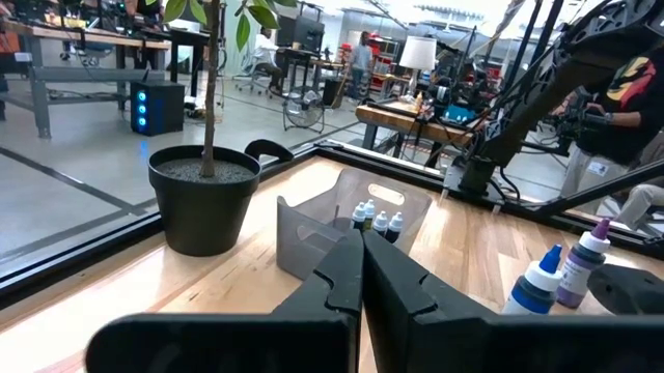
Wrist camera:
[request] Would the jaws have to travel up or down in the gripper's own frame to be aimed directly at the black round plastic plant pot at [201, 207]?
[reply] down
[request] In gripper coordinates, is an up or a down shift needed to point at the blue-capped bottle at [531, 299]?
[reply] down
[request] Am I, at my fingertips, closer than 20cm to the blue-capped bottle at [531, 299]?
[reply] no
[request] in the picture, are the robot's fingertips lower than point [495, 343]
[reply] no
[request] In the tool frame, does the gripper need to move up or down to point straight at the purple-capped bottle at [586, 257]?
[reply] down
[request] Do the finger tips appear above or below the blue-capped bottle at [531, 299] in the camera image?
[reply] above
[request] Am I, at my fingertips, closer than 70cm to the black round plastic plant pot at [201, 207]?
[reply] yes
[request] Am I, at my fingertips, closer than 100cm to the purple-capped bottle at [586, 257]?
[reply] yes
